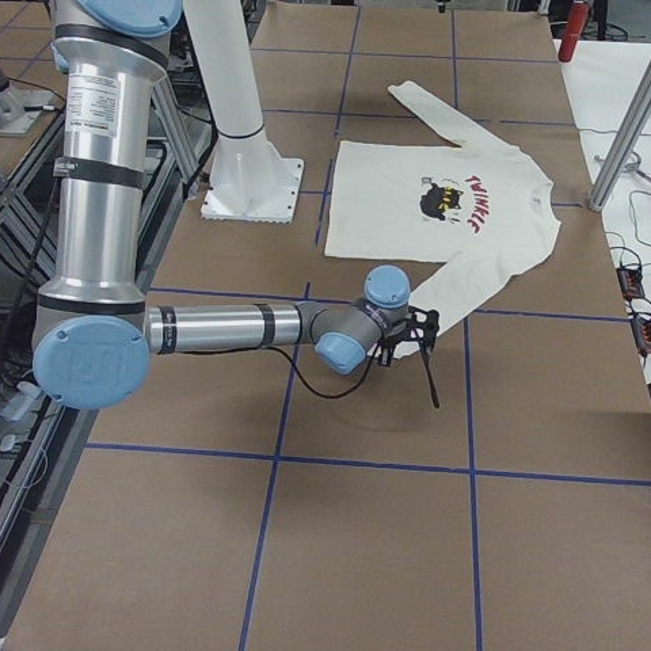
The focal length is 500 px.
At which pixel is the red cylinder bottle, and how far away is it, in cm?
(577, 22), 198.5 cm
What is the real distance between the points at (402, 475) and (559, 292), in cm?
62.6
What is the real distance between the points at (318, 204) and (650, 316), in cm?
95.3
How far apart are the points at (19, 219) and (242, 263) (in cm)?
86.7
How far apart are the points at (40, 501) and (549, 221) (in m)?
1.973
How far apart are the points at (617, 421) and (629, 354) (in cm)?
18.1
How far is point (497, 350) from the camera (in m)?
1.179
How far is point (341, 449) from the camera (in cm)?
103.5
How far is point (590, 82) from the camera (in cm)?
203.9
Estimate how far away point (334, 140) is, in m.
1.635
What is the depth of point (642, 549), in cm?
92.8
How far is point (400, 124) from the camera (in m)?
1.697
